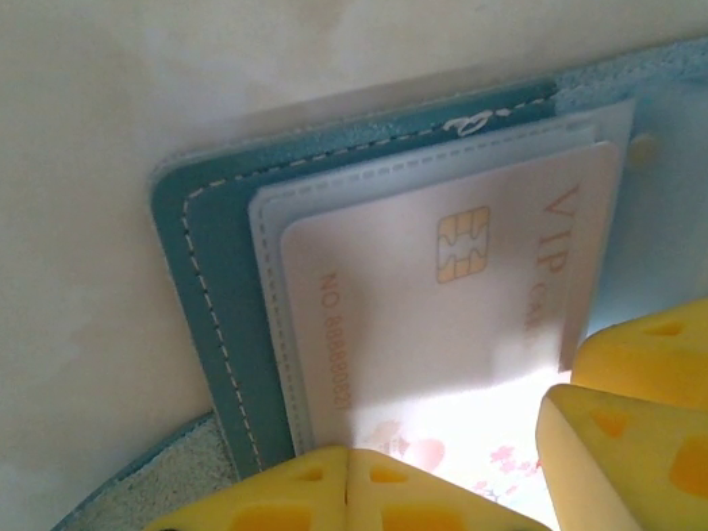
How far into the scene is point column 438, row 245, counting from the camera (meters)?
0.078 meters
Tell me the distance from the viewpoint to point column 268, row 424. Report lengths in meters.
0.083 meters
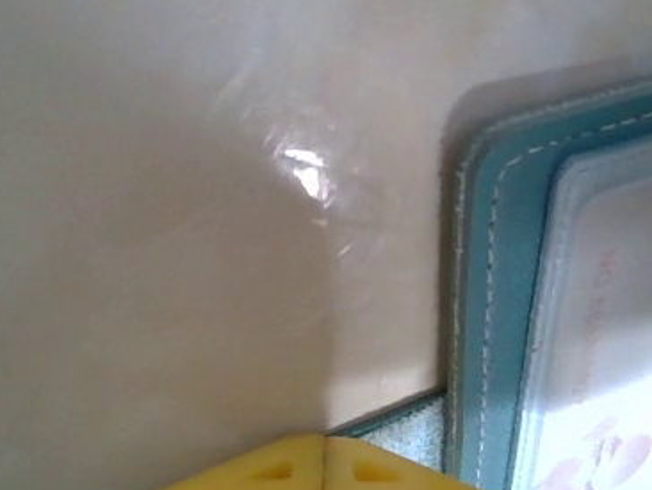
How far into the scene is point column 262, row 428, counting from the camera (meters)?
0.089 meters
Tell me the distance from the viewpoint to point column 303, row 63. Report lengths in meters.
0.065 meters
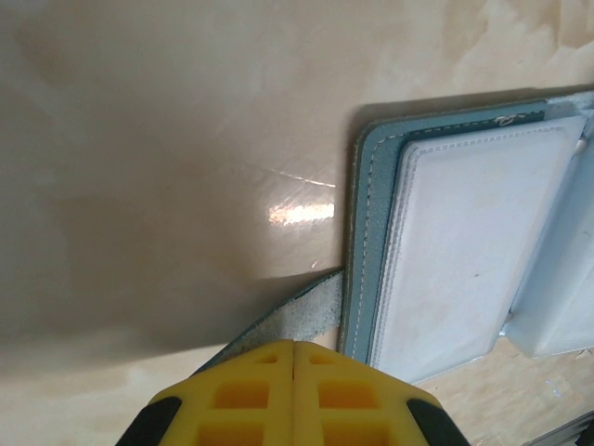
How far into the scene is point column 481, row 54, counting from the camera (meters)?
0.086 meters
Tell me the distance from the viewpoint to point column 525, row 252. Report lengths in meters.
0.121 meters
